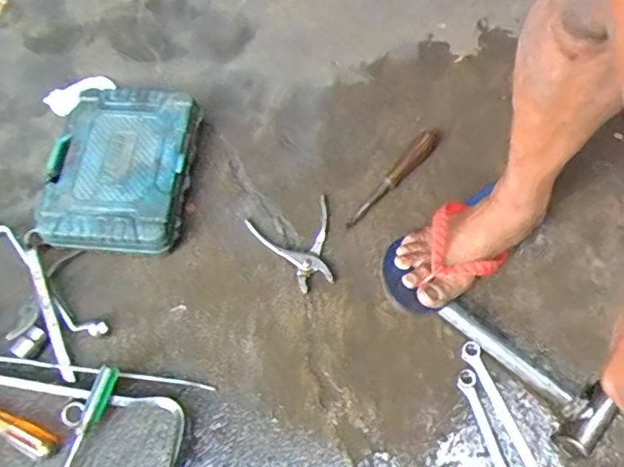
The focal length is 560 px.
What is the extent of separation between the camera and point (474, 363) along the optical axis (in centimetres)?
69.1

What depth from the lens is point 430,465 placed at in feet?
2.118

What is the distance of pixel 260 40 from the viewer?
91.4 cm

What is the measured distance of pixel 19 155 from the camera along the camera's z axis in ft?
2.695

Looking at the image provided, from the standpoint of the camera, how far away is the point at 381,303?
0.731 m

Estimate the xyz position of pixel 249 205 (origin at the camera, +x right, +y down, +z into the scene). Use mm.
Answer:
(-87, -40, 783)

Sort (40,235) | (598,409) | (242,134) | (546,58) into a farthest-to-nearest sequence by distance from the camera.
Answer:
(242,134), (40,235), (598,409), (546,58)

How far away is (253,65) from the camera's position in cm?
89.3

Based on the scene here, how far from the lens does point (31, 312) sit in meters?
0.702

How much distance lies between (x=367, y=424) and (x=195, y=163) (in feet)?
1.357

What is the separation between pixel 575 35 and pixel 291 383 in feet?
1.579

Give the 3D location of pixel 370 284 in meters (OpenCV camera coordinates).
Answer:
(0.078, 0.068, 0.744)

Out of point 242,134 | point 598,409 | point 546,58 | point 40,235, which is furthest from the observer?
point 242,134

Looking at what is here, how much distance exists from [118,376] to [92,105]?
381mm

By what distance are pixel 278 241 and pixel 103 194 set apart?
9.32 inches

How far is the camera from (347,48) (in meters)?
0.907

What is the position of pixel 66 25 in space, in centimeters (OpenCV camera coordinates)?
(-39.4, -33.3, 90.1)

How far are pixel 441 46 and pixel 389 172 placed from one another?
0.269m

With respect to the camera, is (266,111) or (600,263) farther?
(266,111)

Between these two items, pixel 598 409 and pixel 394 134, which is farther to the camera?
pixel 394 134

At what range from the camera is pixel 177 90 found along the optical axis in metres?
0.822

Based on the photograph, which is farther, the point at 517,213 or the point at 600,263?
the point at 600,263

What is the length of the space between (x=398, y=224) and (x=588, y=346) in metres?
0.281
